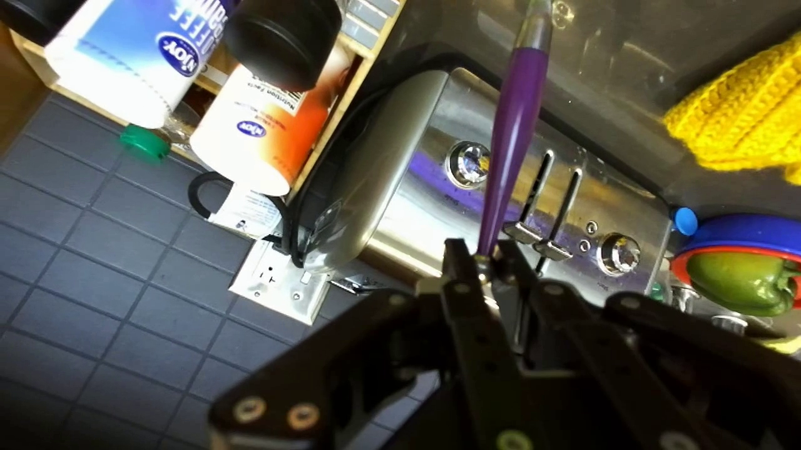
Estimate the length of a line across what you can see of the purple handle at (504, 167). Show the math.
True size ≈ 6.5 cm
Endpoints: (485, 255), (532, 48)
Size in pixels = √((532 − 485)² + (255 − 48)²) = 212 px
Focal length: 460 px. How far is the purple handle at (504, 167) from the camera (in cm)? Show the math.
Distance = focal length × true size ÷ size in pixels = 460 × 6.5 ÷ 212 = 14.1 cm
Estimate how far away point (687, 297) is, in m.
0.68
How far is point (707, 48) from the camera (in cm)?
31.2
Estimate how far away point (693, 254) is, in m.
0.47
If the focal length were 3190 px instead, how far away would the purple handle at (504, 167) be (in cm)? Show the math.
Distance = focal length × true size ÷ size in pixels = 3190 × 6.5 ÷ 212 = 97.8 cm
